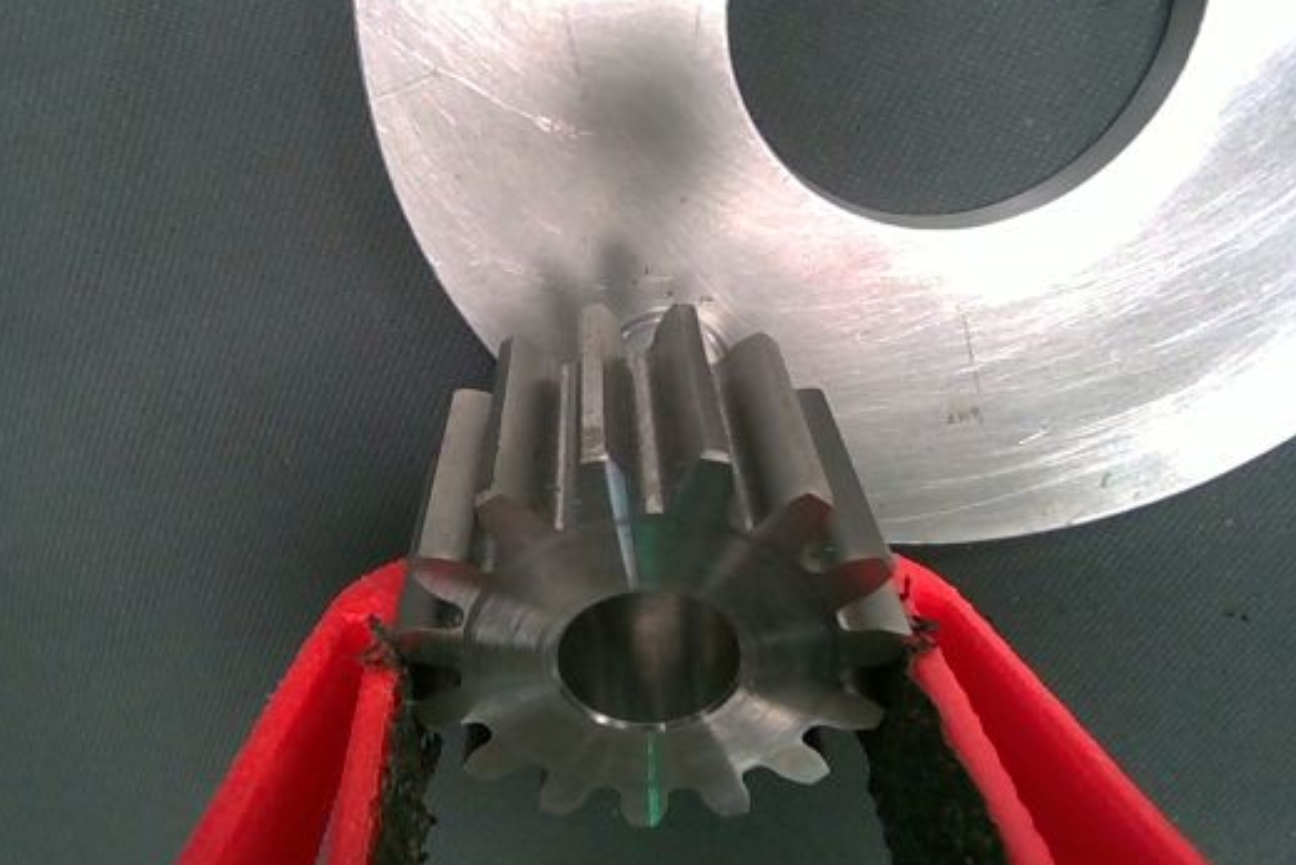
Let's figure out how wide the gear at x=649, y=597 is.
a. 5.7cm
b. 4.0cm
b.
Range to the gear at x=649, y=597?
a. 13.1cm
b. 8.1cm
b.
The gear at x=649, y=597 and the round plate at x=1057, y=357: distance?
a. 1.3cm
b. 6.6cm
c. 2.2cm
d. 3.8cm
b.
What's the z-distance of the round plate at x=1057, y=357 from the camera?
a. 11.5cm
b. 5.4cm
a.
